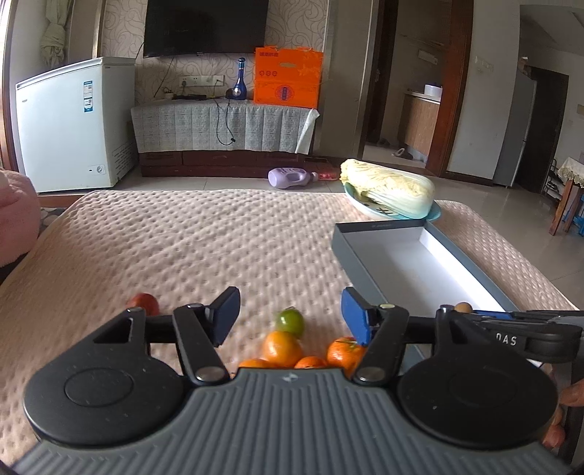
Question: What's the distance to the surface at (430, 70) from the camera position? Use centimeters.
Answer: 283.3 centimeters.

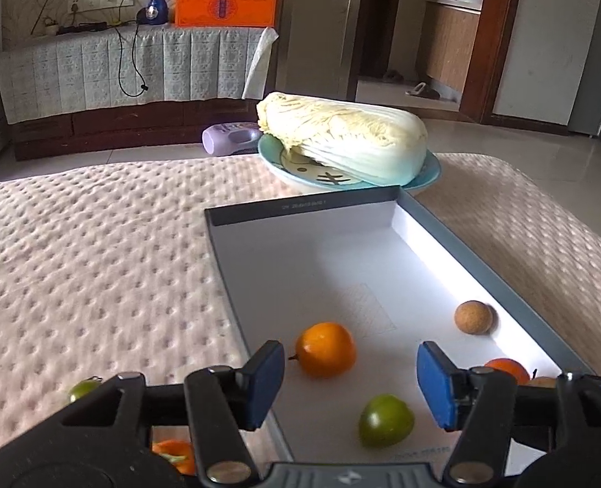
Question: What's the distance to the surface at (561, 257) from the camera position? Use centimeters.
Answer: 35.3 centimeters.

